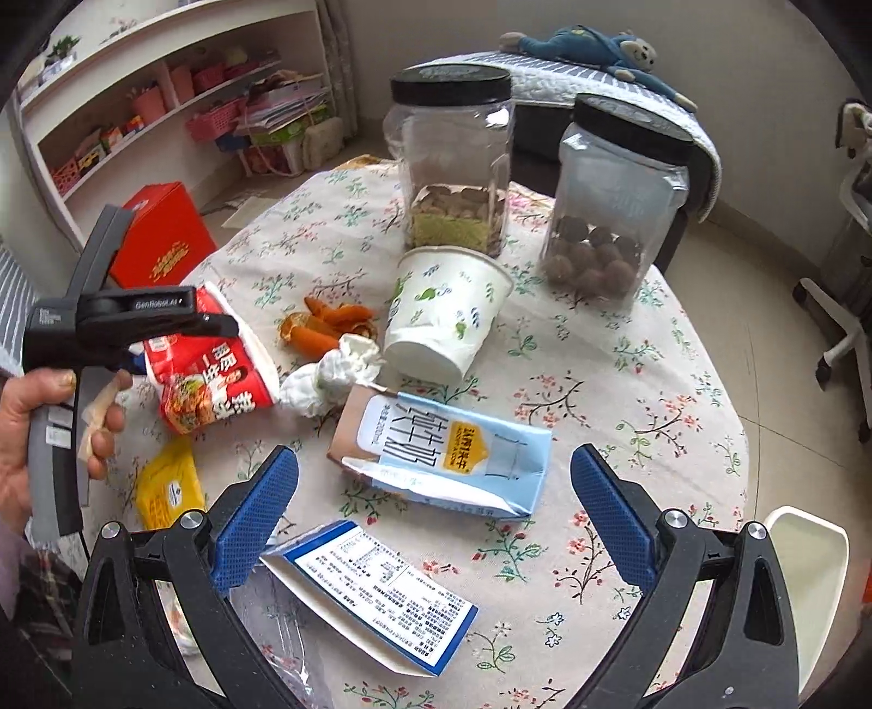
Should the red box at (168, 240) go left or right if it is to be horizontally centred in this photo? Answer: right
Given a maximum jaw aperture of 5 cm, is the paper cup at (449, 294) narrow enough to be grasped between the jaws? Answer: no
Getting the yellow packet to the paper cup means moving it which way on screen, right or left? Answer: right
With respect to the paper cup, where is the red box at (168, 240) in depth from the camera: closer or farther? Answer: farther
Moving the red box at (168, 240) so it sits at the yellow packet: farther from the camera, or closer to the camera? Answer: closer
